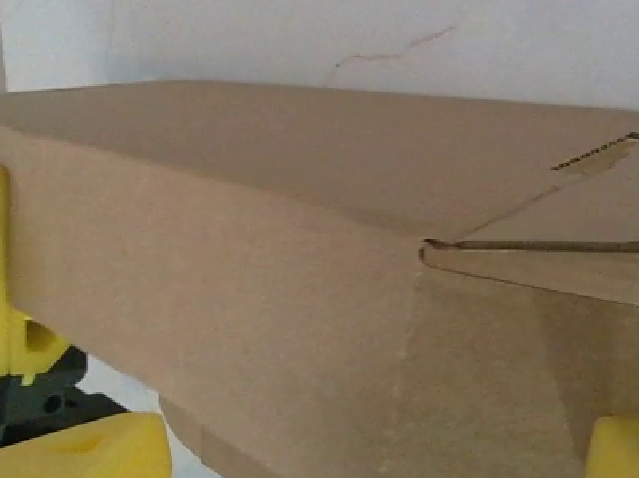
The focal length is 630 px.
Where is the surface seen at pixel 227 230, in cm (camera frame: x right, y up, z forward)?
(-1.9, 0.2, 13.1)

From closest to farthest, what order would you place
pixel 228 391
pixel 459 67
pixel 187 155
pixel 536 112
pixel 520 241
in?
pixel 520 241 → pixel 228 391 → pixel 187 155 → pixel 536 112 → pixel 459 67

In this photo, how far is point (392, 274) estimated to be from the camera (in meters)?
0.102

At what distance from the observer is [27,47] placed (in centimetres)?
53.8

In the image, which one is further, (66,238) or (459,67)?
(459,67)

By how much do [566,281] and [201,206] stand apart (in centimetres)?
7.8

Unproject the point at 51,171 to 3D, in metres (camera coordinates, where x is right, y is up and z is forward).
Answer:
(-0.074, 0.019, 0.178)

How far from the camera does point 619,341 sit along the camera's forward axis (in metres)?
0.088

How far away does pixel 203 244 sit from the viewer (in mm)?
137

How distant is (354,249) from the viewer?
107mm

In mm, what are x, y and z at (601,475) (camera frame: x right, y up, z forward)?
(40, -34, 87)

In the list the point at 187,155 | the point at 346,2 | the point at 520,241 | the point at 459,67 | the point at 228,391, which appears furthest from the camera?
the point at 346,2

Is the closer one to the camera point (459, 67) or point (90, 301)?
point (90, 301)

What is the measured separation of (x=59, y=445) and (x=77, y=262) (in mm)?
93

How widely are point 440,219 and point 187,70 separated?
319mm

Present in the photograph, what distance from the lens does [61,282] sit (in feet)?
0.573

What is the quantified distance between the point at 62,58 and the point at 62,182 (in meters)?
0.373

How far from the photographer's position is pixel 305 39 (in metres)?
0.317

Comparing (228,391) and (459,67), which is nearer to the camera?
(228,391)

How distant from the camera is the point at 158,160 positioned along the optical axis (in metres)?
0.152

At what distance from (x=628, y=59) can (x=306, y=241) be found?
161 millimetres

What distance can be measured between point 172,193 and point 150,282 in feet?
0.073

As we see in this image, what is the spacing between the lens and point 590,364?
0.293 feet
